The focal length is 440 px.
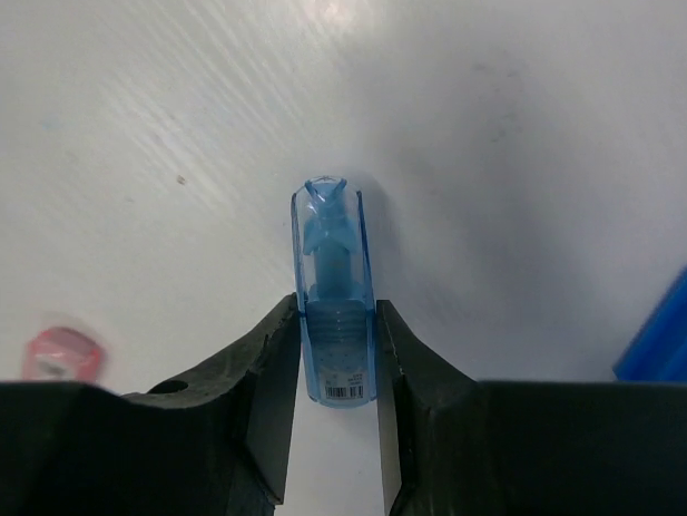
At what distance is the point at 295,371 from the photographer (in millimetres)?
127

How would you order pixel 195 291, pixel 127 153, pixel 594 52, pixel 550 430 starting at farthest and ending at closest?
pixel 195 291 → pixel 127 153 → pixel 594 52 → pixel 550 430

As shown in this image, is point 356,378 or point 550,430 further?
point 356,378

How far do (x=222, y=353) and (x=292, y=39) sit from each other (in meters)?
0.097

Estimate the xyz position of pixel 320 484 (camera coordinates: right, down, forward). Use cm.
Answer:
(-1.2, 11.2, 21.7)

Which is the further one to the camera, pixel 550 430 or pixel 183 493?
pixel 183 493

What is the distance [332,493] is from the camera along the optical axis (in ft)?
0.718

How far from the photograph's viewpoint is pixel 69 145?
154mm

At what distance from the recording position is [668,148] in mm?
138

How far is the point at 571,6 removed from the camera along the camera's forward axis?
12.4 centimetres

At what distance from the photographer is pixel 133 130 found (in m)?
0.150

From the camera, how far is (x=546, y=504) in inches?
1.13

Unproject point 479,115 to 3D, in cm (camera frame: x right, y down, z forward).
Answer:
(4.4, -4.6, 13.9)

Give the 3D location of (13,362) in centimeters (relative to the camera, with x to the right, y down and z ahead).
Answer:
(-14.9, 4.7, 19.9)

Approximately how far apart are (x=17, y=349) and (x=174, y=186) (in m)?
0.114

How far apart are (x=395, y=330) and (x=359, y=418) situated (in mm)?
102

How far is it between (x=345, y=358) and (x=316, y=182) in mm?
59

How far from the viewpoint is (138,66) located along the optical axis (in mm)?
141

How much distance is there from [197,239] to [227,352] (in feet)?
0.262

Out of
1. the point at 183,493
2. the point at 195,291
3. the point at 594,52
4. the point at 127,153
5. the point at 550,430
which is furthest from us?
the point at 195,291

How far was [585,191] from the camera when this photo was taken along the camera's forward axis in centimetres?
14.6

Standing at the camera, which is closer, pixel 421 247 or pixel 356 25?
pixel 356 25

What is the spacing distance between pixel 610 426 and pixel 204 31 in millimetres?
147
